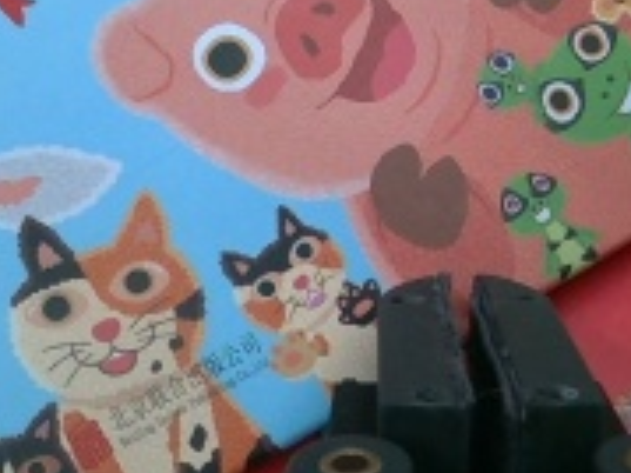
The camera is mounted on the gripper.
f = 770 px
How far into the scene is the point at (290, 354), counting from the camera? 98 millimetres.
How long would a straight line from the point at (371, 425) to the point at (68, 15) be? 62 millimetres.
Please give distance of the point at (58, 397) from the point at (333, 150). 46 millimetres.
Please tell me the depth of the point at (371, 425) as seen from the camera. 83 millimetres.
For this image, determine the depth of the point at (244, 319). 99 millimetres.
